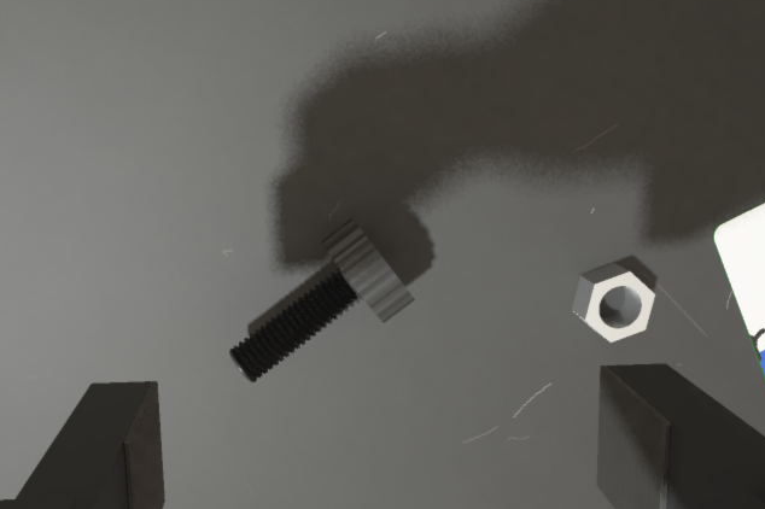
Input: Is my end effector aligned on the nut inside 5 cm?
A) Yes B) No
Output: B
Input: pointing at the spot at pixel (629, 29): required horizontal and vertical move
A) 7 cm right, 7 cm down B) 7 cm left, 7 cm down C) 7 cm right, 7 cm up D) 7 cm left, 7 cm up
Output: C
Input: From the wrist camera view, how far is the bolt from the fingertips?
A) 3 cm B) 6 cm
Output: B
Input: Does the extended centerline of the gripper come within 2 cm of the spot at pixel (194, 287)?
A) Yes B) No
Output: B
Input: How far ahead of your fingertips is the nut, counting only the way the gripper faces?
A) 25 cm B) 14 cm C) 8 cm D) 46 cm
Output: C
